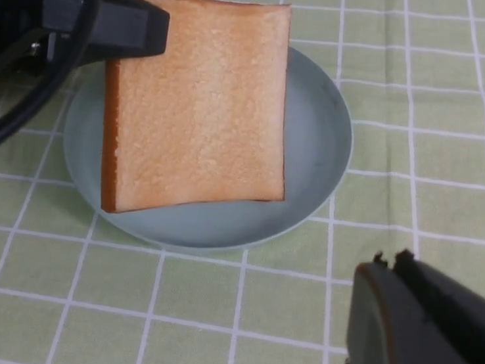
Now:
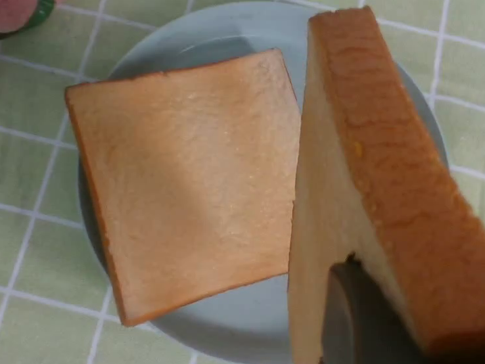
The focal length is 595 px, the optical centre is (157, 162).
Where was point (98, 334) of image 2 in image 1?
[83, 253]
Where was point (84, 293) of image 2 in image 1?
[73, 228]
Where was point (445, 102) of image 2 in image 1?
[348, 83]
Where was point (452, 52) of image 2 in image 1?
[351, 53]
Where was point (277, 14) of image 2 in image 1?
hidden
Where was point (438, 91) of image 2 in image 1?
[341, 77]
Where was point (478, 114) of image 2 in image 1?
[376, 87]
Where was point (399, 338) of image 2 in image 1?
on the gripper
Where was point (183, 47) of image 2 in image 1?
hidden
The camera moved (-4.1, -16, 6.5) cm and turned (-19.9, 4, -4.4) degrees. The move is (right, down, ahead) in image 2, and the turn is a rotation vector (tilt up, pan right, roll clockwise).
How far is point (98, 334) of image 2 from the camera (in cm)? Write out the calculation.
Match in image 1: (83, 253)
Lens distortion: small
With the camera's turn undone = (83, 253) rotated by (19.9, -4, 4.4) degrees = (40, 36)
Parallax in y = 36 - 334 = -298 px
Pixels from centre = 36 - 162 = -126 px
Depth = (focal length * move down - pixels from centre * move ahead) / parallax = (595 * (-16) - (-126) * 6.5) / (-298) = (-9520 - (-819)) / (-298) = -8701 / (-298) = 29.2 cm
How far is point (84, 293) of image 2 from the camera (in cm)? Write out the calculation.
Match in image 1: (73, 228)
Lens distortion: small
With the camera's turn undone = (73, 228) rotated by (19.9, -4, 4.4) degrees = (30, 9)
Parallax in y = 9 - 293 = -284 px
Pixels from centre = 9 - 162 = -153 px
Depth = (focal length * move down - pixels from centre * move ahead) / parallax = (595 * (-16) - (-153) * 6.5) / (-284) = (-9520 - (-994.5)) / (-284) = -8525.5 / (-284) = 30.0 cm
